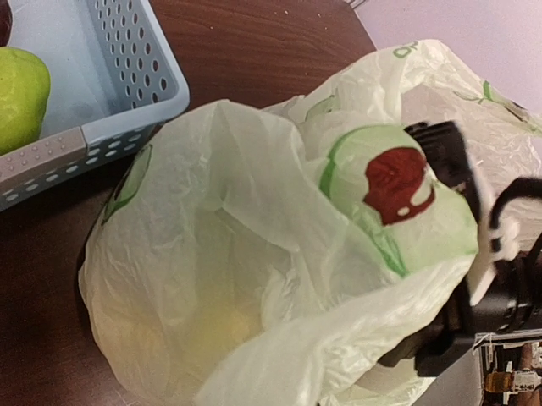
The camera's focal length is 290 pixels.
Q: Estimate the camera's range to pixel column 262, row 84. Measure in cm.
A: 30.8 centimeters
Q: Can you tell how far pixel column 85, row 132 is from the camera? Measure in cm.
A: 10.6 centimeters
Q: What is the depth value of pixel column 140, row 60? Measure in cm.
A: 15.9 centimeters
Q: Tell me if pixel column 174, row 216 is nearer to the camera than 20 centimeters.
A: Yes
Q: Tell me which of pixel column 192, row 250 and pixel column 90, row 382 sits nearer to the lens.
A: Pixel column 192, row 250
